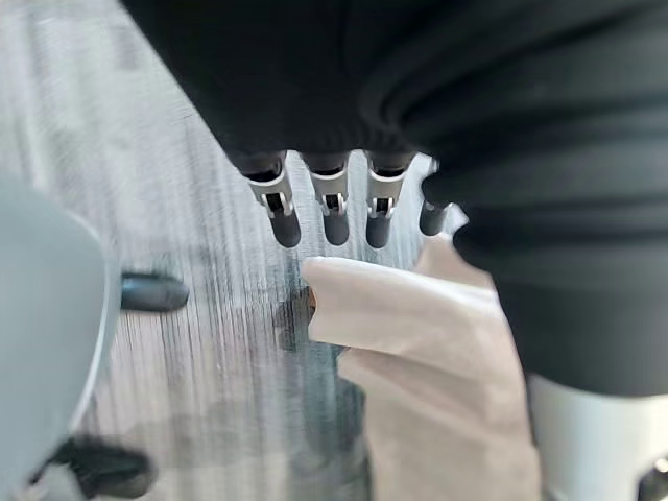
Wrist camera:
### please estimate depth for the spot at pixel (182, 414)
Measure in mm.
About 544 millimetres.

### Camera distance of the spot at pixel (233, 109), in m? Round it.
About 0.08 metres.

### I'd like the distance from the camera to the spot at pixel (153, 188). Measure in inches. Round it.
About 20 inches.

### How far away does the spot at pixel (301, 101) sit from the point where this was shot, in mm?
About 75 millimetres.

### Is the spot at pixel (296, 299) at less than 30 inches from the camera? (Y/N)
Y.

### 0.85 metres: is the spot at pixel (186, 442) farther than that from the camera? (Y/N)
N.

